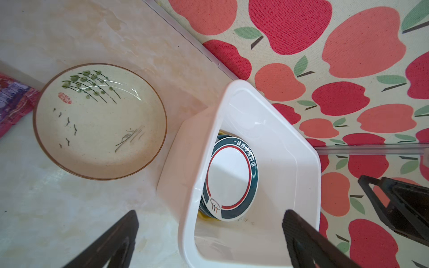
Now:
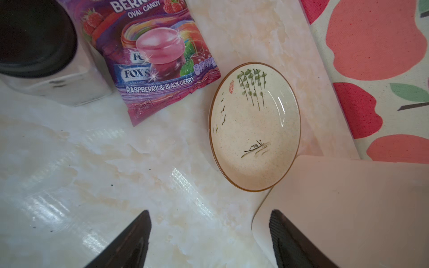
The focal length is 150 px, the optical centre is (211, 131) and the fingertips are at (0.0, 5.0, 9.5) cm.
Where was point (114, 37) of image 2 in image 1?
out of view
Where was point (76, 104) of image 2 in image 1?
out of view
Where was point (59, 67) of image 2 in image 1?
out of view
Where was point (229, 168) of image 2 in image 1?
[101, 169]
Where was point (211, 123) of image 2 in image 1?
[47, 144]
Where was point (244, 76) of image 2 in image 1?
[75, 82]
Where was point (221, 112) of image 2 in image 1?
[66, 125]
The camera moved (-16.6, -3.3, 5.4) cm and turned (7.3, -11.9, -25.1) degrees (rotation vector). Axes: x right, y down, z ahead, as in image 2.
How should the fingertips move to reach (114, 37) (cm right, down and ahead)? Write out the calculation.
Same point in image 1: out of view, so can't triangulate
Depth ≈ 13.9 cm
Right of the camera ≈ -9.0 cm
Down from the camera ≈ -8.2 cm
From the fingertips = (right, down, depth) - fingertips = (-9.0, -8.2, 13.9) - (0.0, 5.0, 9.5) = (-9.0, -13.2, 4.4) cm
Between the fingers? no
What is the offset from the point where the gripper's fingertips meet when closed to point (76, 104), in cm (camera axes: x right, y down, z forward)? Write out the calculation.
Same point in image 1: out of view, so can't triangulate
Depth ≈ 14.3 cm
Right of the camera ≈ -13.0 cm
Down from the camera ≈ -2.4 cm
From the fingertips = (right, down, depth) - fingertips = (-13.0, -2.4, 14.3) - (0.0, 5.0, 9.5) = (-13.0, -7.4, 4.8) cm
Between the fingers? no
